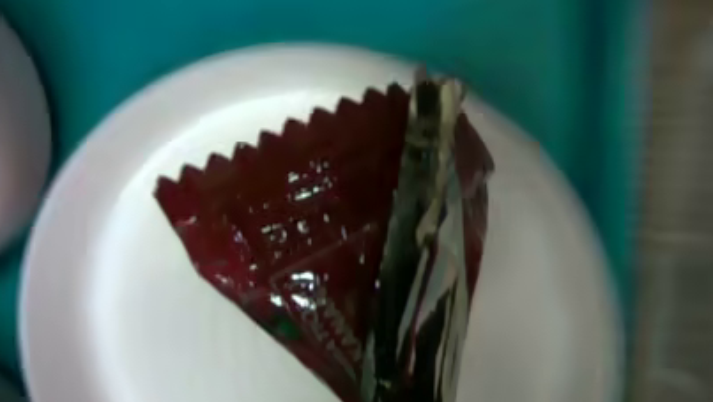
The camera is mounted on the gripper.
When point (505,46) and point (59,55) are compared by camera distance, the farther is point (59,55).
The image puts point (616,139) at a depth of 6.3 in.
Point (312,392) lies at roughly 7.8 in from the camera.
Out of point (236,386) and point (570,140), the one further from the camera is point (236,386).
The scene depth at point (108,177) is 7.3 in.
The vector from point (236,386) to point (616,139) has a length of 5.9 in.
The actual distance between point (505,46) and point (312,392) is close to 5.1 in.
The actual distance between point (59,55) and point (108,177) is close to 1.9 in.
